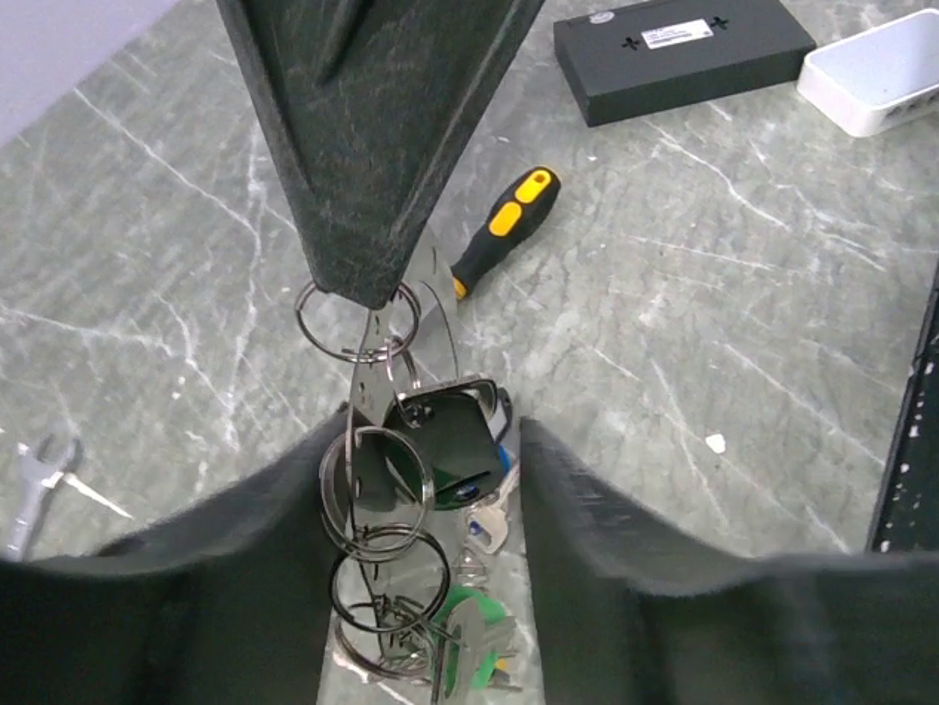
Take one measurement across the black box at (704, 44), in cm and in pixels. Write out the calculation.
Actual size ≈ 16.4 cm
Edge pixels: (566, 76), (798, 23)
Size in pixels = √((798 − 566)² + (76 − 23)²) = 238 px
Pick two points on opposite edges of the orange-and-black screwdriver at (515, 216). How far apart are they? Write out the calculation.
Actual size ≈ 9.7 cm
Edge pixels: (457, 295), (549, 171)
Size in pixels = √((549 − 457)² + (295 − 171)²) = 154 px
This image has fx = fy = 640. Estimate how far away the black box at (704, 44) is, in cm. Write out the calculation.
Distance = focal length × actual size / size in pixels = 640 × 16.4 / 238 = 44.1 cm
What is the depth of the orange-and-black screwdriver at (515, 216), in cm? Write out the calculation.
Distance = focal length × actual size / size in pixels = 640 × 9.7 / 154 = 40.3 cm
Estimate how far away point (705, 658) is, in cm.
5.0
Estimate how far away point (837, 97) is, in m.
0.411
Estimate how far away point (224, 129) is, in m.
0.522
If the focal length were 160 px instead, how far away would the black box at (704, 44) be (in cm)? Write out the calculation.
Distance = focal length × actual size / size in pixels = 160 × 16.4 / 238 = 11.0 cm
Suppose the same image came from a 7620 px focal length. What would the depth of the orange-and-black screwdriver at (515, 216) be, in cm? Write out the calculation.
Distance = focal length × actual size / size in pixels = 7620 × 9.7 / 154 = 480.0 cm
